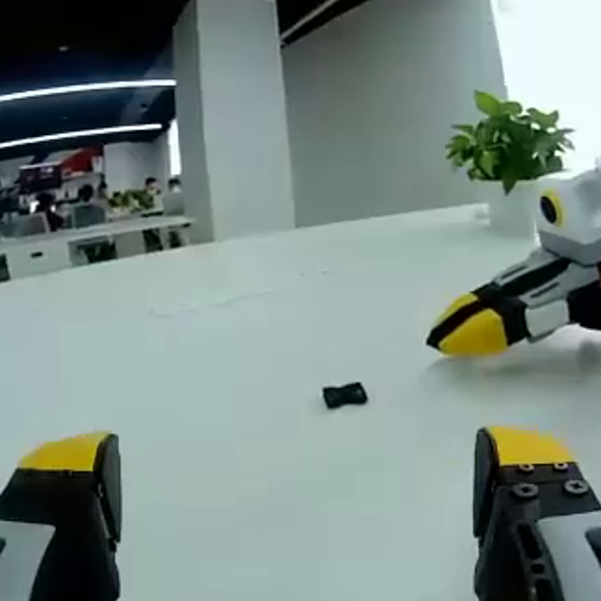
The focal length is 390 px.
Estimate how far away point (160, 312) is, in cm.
49.2
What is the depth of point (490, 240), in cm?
75.0
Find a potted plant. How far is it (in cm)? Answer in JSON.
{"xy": [516, 145], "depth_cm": 82.5}
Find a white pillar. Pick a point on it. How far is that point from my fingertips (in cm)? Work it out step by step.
Where the fingertips would meet: pixel (274, 404), depth ~ 12.4 cm
White pillar: pixel (232, 104), depth ~ 325.1 cm
Forward = object depth - fingertip depth = 325.1 - 12.4 = 312.7 cm
Right of the fingertips ~ -43.3 cm
Down from the fingertips ~ -135.0 cm
Total distance = sqrt(forward**2 + right**2 + down**2) = sqrt(312.7**2 + (-43.3)**2 + (-135.0)**2) = 343.3 cm
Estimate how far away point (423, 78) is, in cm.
255.2
